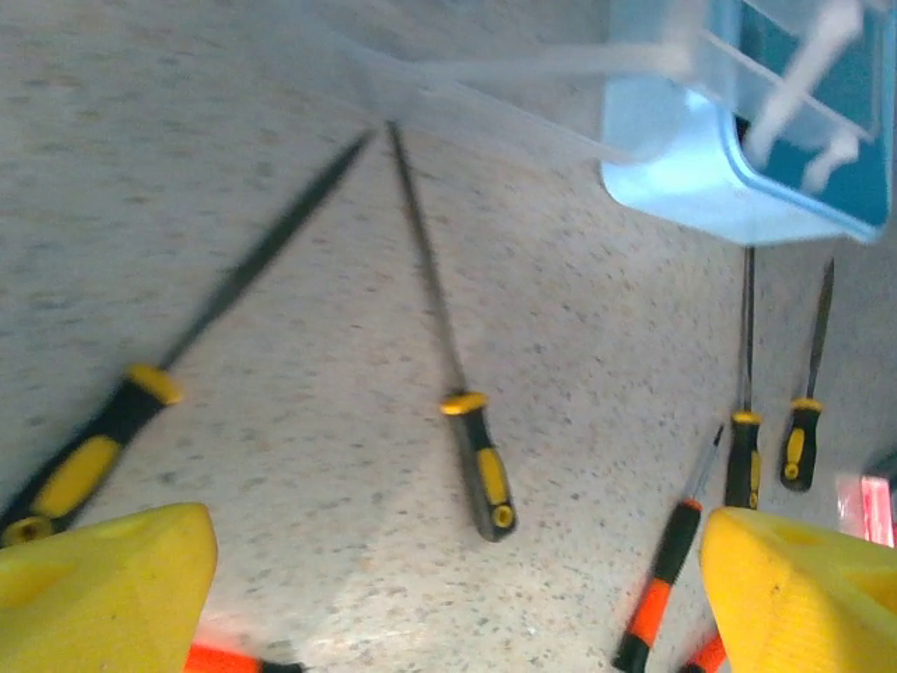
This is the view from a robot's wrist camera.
Which has less clearance from the photo's bottom edge, the black-and-yellow screwdriver located at x=799, y=452 or the orange-handled screwdriver located at x=634, y=651?
(A) the black-and-yellow screwdriver
(B) the orange-handled screwdriver

(B) the orange-handled screwdriver

For someone opposite the camera, to bring the black-and-yellow screwdriver located at x=799, y=452 closer to the orange-handled screwdriver located at x=634, y=651, should I say move it to your left or right?
(A) left
(B) right

(B) right

If the image centre were the origin and the x-axis pointed left, would the black-and-yellow screwdriver located at x=799, y=452's x value be negative or positive?
(A) positive
(B) negative

(B) negative

